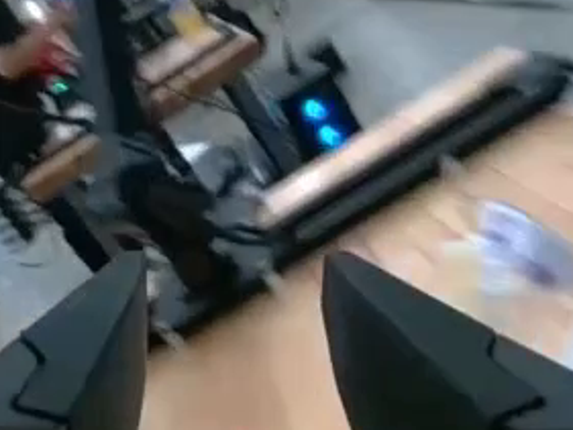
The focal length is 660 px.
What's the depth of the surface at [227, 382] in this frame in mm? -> 524
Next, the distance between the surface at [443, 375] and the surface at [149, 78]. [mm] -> 1960
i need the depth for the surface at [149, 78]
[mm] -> 1937
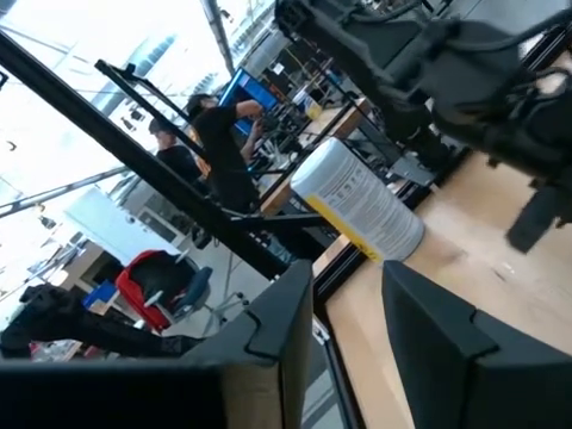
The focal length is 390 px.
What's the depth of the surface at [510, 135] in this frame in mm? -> 312
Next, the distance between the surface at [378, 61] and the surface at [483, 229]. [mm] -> 274
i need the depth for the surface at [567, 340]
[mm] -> 316
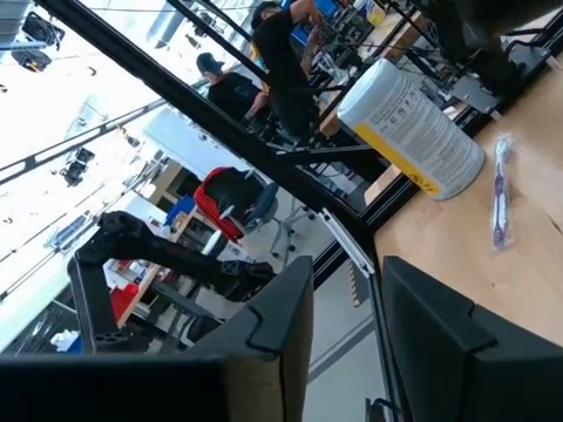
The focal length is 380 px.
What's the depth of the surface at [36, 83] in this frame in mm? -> 3870
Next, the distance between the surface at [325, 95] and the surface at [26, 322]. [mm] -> 4611
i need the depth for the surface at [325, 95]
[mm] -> 2127
